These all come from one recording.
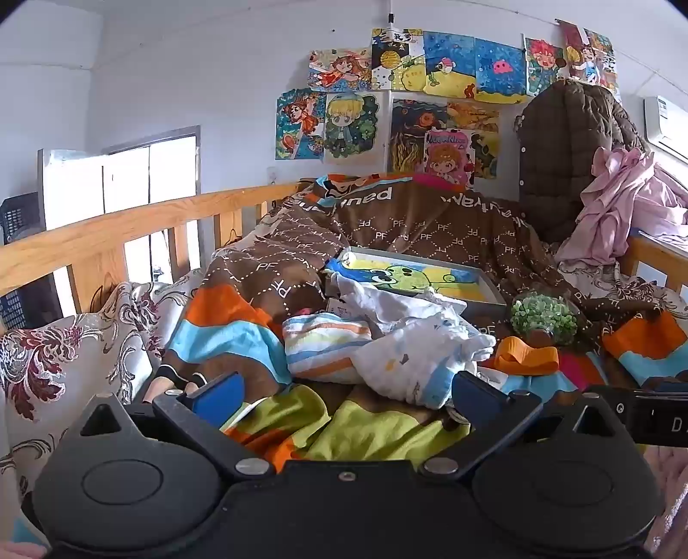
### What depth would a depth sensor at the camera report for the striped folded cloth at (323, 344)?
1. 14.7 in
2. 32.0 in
1. 14.7 in

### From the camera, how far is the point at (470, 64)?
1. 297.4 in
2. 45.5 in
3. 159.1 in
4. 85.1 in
2. 45.5 in

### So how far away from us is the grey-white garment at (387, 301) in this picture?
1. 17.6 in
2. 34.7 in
1. 17.6 in

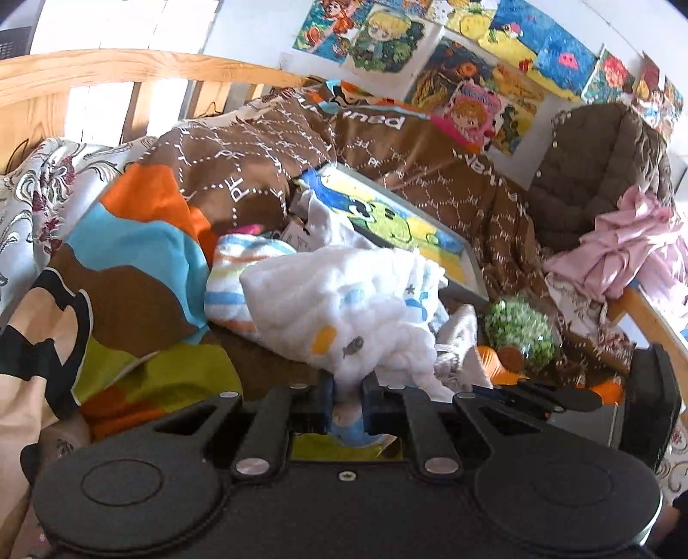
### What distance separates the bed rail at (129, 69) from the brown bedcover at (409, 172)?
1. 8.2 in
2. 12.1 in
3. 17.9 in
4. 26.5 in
4. 26.5 in

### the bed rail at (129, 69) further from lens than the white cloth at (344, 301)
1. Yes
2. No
1. Yes

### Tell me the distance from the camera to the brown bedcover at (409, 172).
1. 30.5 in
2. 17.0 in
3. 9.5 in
1. 30.5 in

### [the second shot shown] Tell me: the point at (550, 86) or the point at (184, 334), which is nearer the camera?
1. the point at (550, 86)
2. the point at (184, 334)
2. the point at (184, 334)

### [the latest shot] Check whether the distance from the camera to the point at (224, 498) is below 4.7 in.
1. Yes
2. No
1. Yes

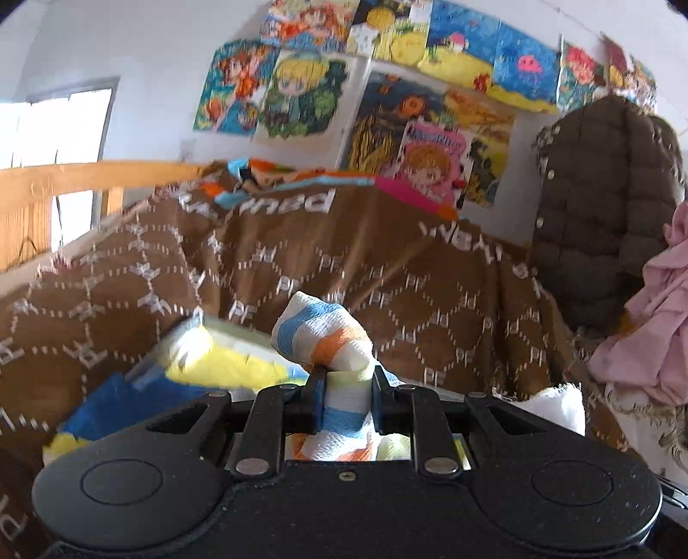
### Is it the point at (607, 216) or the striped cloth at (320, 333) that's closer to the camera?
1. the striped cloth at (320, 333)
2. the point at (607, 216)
1. the striped cloth at (320, 333)

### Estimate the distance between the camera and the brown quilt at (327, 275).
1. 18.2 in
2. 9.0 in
1. 18.2 in

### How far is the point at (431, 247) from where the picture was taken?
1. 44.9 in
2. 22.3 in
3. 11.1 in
2. 22.3 in

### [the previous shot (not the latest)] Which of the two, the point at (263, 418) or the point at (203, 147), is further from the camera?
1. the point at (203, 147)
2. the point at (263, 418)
1. the point at (203, 147)

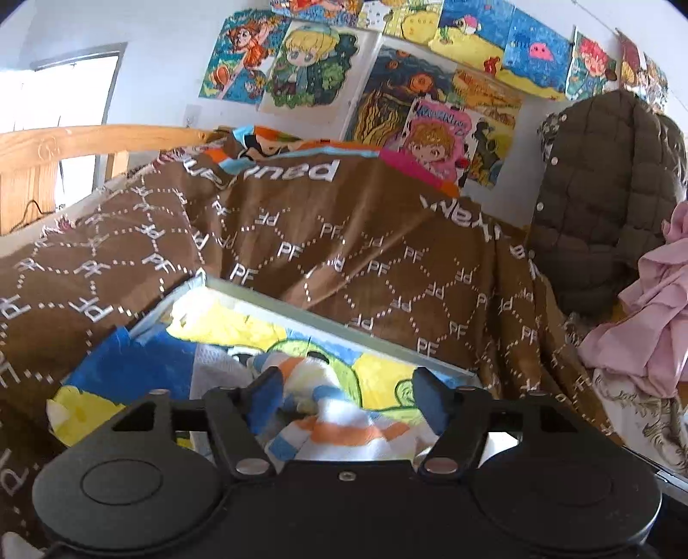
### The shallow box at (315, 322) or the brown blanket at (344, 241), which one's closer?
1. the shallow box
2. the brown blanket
1. the shallow box

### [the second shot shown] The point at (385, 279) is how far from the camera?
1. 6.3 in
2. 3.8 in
1. 6.3 in

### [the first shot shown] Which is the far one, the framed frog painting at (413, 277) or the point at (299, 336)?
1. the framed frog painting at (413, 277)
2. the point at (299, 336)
1. the framed frog painting at (413, 277)

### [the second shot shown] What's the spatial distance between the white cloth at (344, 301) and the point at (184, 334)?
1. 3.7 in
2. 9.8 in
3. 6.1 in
3. 6.1 in

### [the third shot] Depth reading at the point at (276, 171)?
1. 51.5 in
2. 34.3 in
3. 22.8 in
2. 34.3 in

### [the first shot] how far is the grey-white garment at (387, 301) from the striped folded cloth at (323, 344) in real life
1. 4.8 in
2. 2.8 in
1. 4.8 in

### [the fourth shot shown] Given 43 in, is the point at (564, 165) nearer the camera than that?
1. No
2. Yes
2. Yes

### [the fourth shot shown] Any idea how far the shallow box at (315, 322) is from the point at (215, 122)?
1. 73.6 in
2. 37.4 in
2. 37.4 in

